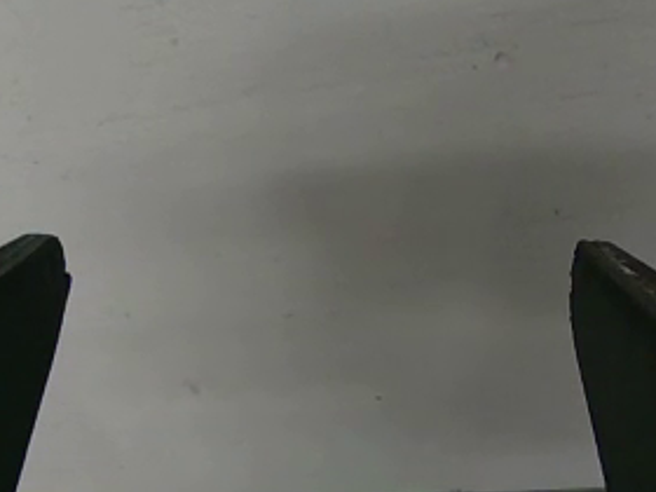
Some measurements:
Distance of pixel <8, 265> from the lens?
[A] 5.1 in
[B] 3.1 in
[A] 5.1 in
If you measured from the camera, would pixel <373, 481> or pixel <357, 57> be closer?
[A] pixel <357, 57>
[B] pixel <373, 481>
[A] pixel <357, 57>
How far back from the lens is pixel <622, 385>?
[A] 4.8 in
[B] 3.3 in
[A] 4.8 in
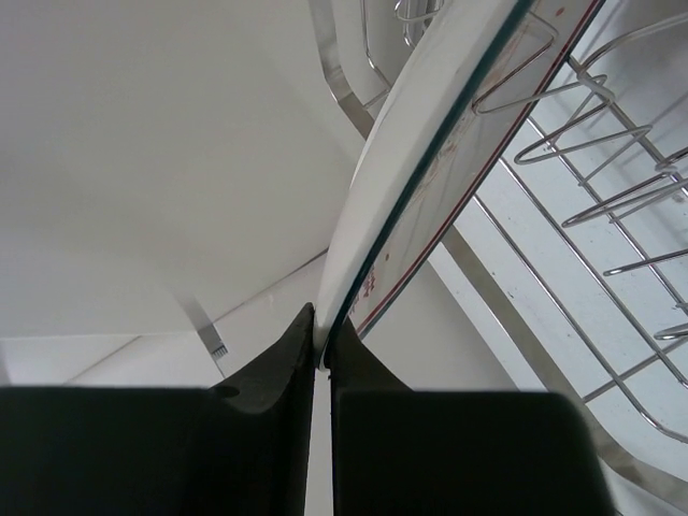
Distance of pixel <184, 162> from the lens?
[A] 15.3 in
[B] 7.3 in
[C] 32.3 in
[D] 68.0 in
[A] 15.3 in
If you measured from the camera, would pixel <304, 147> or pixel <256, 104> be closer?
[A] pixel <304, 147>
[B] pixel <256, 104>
[B] pixel <256, 104>
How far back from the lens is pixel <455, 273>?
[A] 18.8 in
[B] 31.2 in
[B] 31.2 in
